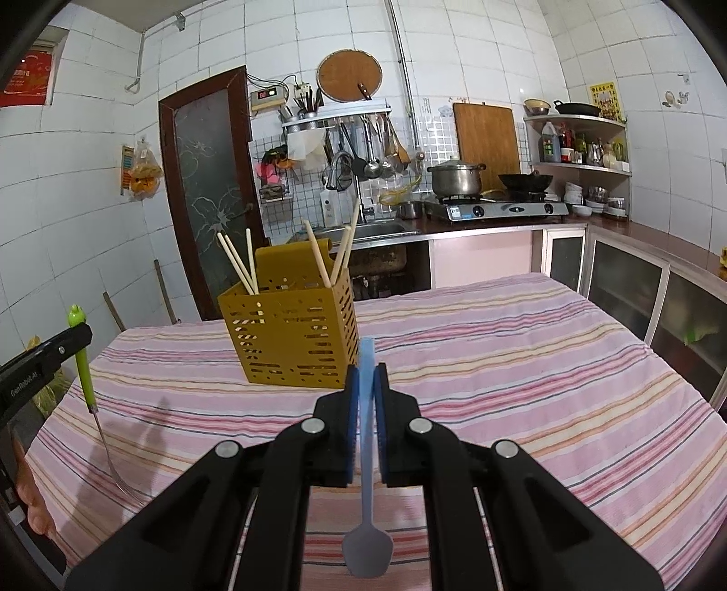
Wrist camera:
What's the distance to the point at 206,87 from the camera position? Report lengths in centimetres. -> Somewhere near 116.6 cm.
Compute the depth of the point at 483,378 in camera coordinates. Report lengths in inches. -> Depth: 11.7 in.
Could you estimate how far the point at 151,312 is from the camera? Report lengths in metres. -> Maybe 1.465 m.
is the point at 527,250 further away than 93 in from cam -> No.
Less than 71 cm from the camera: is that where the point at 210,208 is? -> No.
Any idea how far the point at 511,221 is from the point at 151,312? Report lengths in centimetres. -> About 216.5 cm apart.
